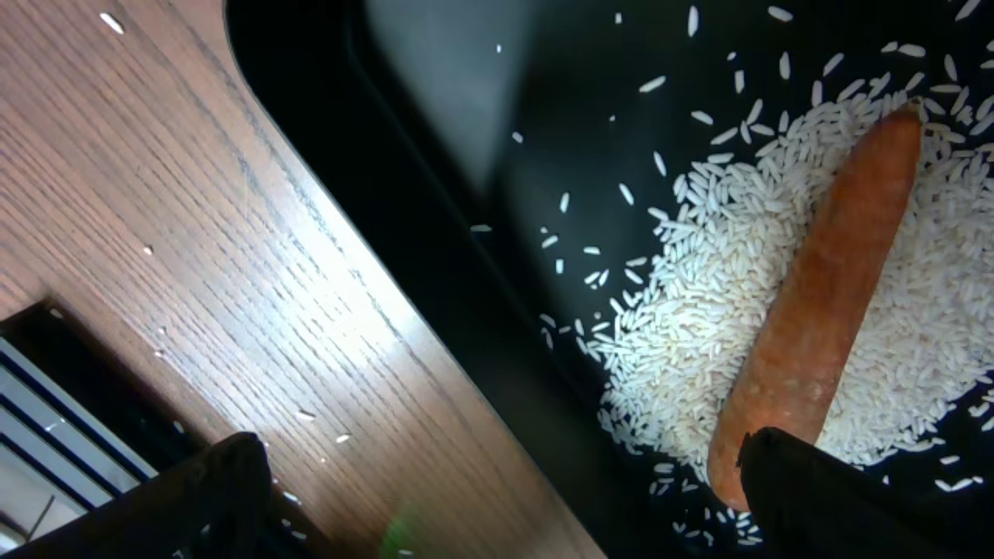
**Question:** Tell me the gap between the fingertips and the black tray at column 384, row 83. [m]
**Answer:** 0.109 m.

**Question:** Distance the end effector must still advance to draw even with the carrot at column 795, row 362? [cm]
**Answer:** 4.9 cm.

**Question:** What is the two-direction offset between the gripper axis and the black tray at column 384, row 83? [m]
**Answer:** Left by 0.033 m, up by 0.059 m.

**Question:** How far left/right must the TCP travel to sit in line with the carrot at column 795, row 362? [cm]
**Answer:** Right by 8.6 cm.

